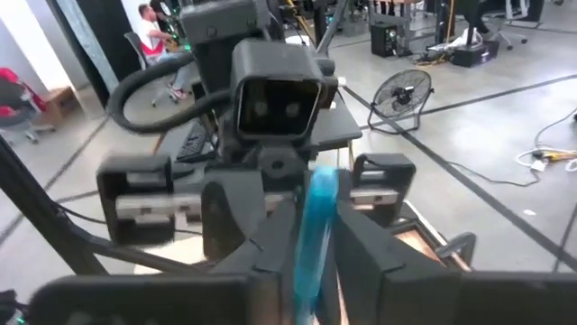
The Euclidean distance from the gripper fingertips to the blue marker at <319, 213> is 0.9 centimetres.
